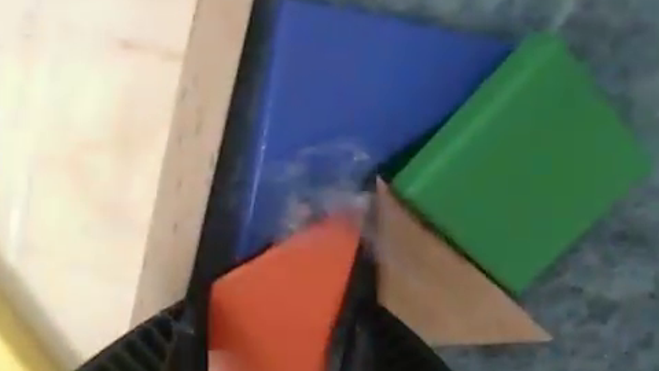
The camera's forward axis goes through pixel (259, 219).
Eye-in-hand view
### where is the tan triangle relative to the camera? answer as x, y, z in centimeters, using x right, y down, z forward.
(3.6, 1.4, 11.9)

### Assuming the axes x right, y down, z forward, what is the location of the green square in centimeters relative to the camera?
(4.6, -1.0, 10.9)

